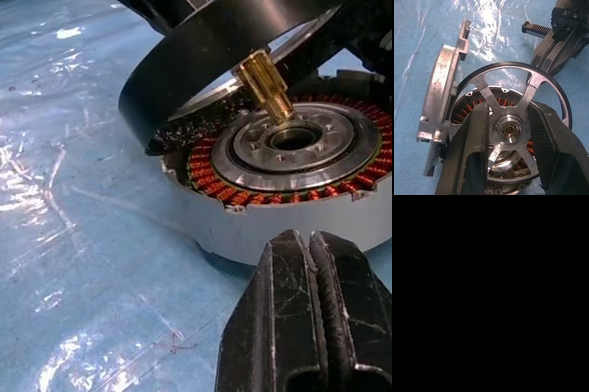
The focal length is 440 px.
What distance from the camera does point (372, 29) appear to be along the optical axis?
139 millimetres

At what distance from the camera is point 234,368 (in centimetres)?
6.2

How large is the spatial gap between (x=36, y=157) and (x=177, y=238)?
0.396ft

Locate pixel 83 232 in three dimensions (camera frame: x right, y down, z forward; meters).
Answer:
(-0.046, 0.016, 0.189)

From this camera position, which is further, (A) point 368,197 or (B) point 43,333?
(B) point 43,333

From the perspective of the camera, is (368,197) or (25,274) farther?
(25,274)

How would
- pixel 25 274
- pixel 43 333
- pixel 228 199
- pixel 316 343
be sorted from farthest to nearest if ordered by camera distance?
pixel 25 274
pixel 43 333
pixel 228 199
pixel 316 343

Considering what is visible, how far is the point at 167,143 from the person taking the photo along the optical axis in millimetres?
148

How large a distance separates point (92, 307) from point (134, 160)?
9.2cm

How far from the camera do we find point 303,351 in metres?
0.06

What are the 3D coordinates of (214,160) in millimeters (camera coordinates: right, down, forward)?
(7, -11, 146)

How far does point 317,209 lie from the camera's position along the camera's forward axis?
11.5 cm

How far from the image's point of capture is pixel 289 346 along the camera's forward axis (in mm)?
60

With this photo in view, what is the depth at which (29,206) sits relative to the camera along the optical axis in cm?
21.6

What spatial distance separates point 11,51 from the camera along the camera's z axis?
1.525ft

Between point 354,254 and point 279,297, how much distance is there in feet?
0.06

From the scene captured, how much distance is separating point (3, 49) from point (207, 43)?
1.437ft

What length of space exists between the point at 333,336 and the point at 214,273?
90 mm

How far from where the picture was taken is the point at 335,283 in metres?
0.07

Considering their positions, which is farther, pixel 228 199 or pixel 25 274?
pixel 25 274

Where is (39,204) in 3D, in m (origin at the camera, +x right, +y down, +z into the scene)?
(-0.072, 0.005, 0.214)

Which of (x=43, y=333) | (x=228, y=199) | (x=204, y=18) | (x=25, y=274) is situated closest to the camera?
(x=204, y=18)

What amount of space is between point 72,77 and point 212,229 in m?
0.27
